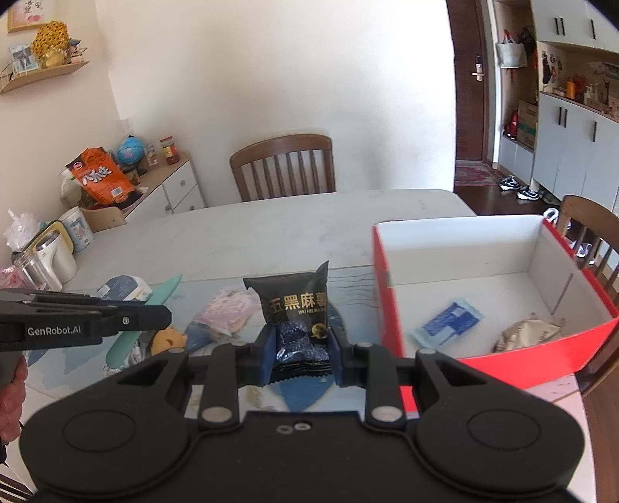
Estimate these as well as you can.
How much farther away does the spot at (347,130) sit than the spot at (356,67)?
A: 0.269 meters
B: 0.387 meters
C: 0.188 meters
C
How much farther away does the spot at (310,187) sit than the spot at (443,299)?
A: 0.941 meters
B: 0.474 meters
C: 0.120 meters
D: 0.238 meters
A
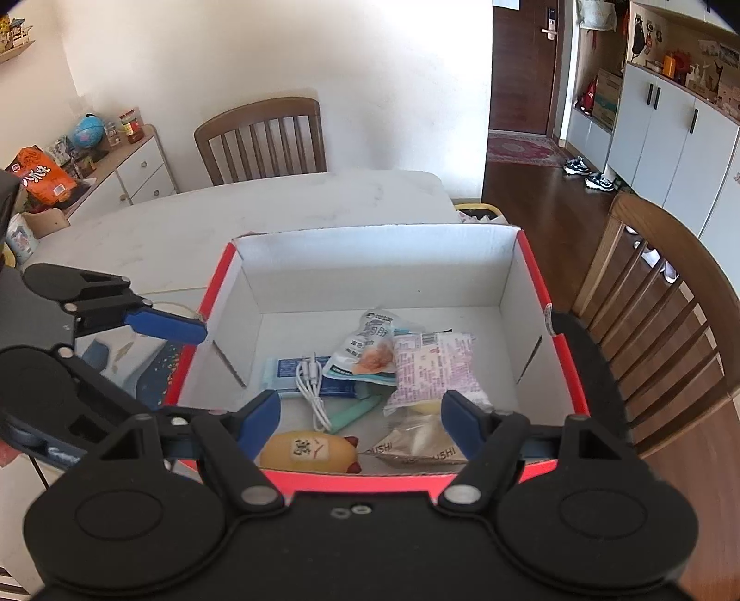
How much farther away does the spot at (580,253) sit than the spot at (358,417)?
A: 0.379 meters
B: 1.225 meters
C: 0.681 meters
B
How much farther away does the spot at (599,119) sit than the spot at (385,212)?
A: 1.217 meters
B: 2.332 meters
A
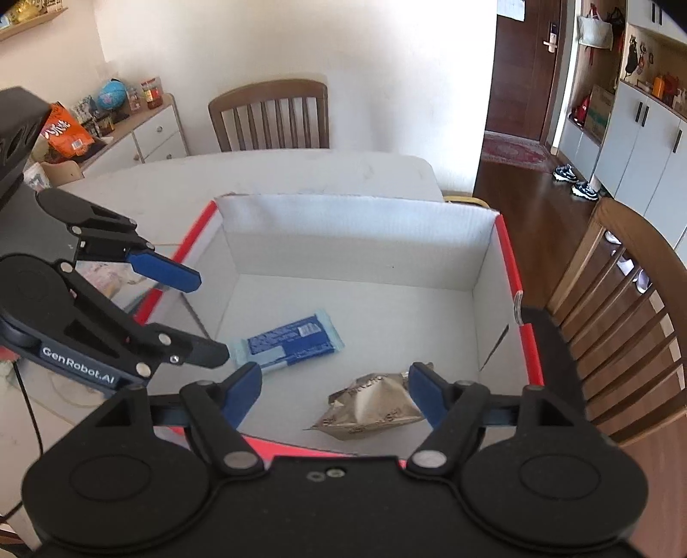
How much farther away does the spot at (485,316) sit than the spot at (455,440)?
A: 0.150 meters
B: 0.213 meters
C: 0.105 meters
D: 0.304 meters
B
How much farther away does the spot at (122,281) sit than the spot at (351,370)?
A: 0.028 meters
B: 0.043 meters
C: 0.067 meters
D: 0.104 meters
D
